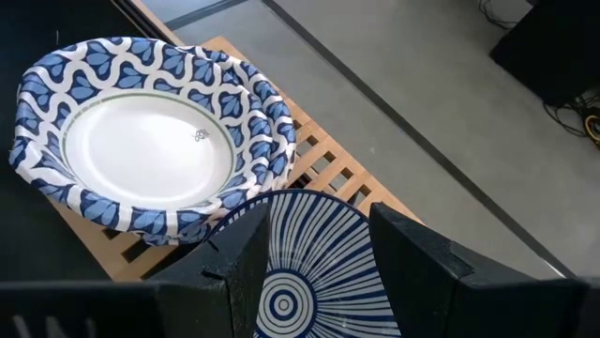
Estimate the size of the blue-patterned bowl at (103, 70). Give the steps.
Physical size ≈ 18.6 cm
Edge pixels: (19, 94), (265, 179)
Size in pixels = √((265 - 19)² + (179 - 94)²) = 260 px
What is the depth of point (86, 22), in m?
0.563
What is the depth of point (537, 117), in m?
2.021
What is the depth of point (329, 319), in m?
0.189
